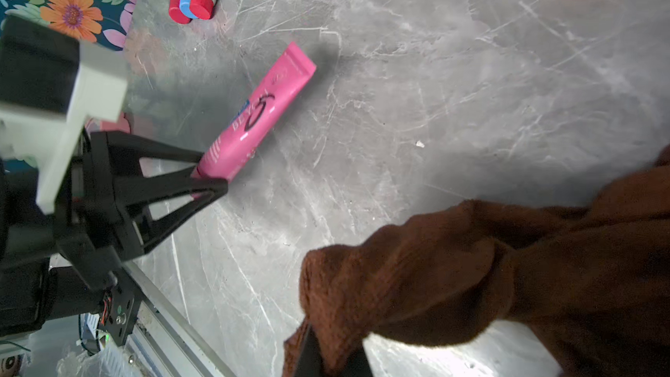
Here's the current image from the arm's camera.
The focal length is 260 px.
Does the pink tube at [229, 152] stretch wider than 0.5 inches? (Y/N) Answer: Y
I want the one farther from the camera, the pink tube at [229, 152] or the brown cloth at [581, 273]. Answer: pink tube
What's the biggest dimension of the pink tube at [229, 152], in inches? Number only. Answer: 4.9
